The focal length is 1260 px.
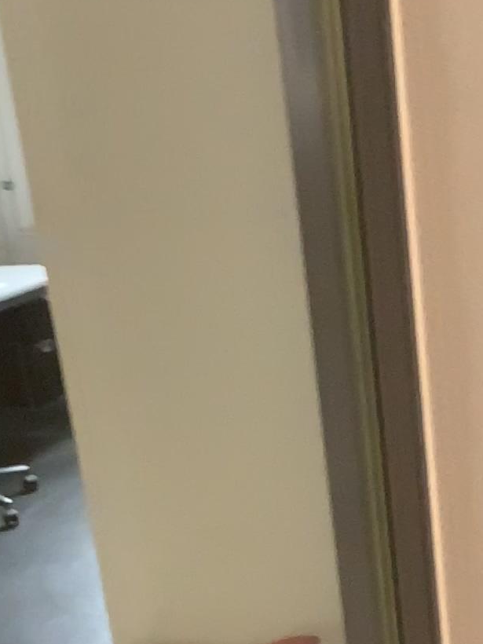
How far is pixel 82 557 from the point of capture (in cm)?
242

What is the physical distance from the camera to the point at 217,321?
120 cm

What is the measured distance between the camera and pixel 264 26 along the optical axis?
1127 millimetres

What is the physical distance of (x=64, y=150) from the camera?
1228mm

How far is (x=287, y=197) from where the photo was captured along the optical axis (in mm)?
1143

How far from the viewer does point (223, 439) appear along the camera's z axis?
1224mm

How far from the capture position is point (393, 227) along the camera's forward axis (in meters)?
1.09

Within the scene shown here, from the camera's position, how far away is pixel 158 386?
4.06 feet
